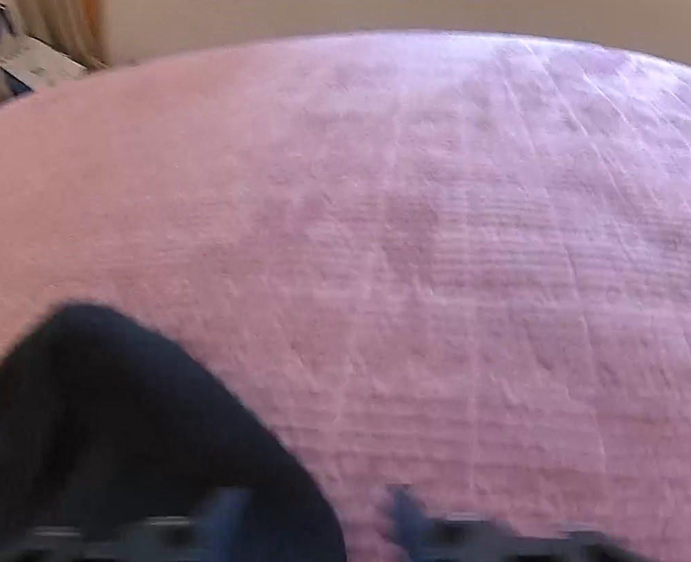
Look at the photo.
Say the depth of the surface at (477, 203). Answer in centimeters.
Close to 35 centimeters.

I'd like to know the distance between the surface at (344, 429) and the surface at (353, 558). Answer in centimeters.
It comes to 7 centimeters.

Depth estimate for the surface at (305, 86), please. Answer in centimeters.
I'd say 62 centimeters.

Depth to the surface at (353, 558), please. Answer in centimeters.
15 centimeters or so.

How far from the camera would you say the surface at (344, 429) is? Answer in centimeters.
Roughly 21 centimeters from the viewpoint.

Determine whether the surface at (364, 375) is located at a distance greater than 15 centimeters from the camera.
yes

